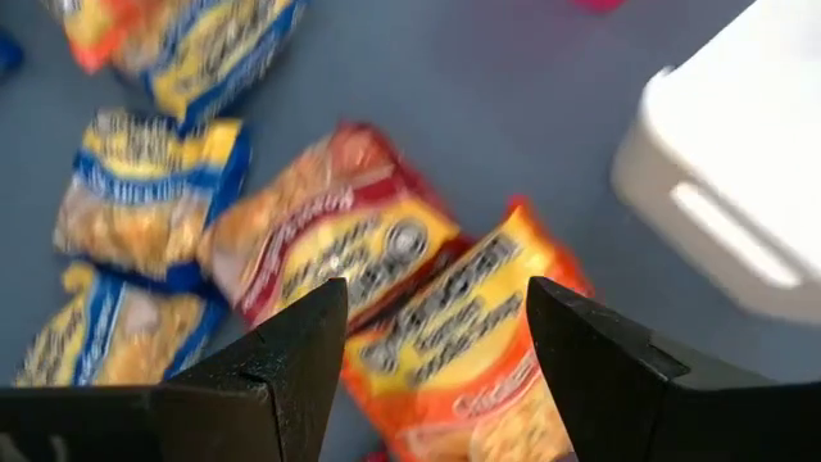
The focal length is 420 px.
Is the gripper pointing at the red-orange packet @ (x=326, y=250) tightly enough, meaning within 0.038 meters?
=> no
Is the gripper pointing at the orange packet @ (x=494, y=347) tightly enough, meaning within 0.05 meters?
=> no
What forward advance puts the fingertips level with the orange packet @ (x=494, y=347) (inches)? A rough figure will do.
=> 3
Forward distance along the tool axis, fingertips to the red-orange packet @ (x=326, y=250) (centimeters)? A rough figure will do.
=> 11
